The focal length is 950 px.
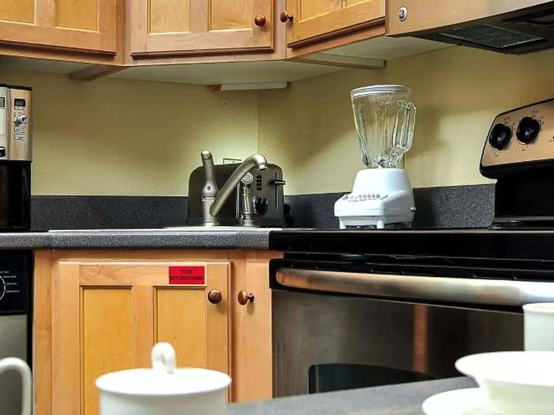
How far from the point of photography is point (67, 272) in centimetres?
244

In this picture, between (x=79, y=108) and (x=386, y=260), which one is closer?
(x=386, y=260)

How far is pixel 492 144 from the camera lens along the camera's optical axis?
7.81 ft

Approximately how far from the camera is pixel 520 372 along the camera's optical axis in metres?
0.71

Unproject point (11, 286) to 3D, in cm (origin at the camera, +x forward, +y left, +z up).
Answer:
(243, 69, -20)

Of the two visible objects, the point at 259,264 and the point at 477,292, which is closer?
the point at 477,292

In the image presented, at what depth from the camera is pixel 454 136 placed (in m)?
2.67

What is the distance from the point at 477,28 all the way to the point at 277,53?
0.76m

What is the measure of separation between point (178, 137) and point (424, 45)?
1.00m

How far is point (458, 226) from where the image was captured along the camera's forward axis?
2610mm

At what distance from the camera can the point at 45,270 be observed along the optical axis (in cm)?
245

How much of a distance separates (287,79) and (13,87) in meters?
0.99

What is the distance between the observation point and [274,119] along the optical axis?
11.0ft

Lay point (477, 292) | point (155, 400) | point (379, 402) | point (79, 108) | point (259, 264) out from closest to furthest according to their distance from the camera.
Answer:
point (155, 400) → point (379, 402) → point (477, 292) → point (259, 264) → point (79, 108)

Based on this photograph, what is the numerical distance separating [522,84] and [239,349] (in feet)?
3.25

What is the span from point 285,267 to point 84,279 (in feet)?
1.80

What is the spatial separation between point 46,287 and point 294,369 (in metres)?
0.70

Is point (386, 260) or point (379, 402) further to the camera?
point (386, 260)

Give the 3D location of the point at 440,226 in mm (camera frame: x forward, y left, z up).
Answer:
(2625, -442, -53)

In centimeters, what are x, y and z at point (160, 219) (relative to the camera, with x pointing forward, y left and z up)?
(325, 40, -4)

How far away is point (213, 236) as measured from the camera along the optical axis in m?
2.40

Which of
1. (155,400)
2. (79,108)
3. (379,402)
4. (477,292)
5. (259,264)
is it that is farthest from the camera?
(79,108)

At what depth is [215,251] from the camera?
95.7 inches
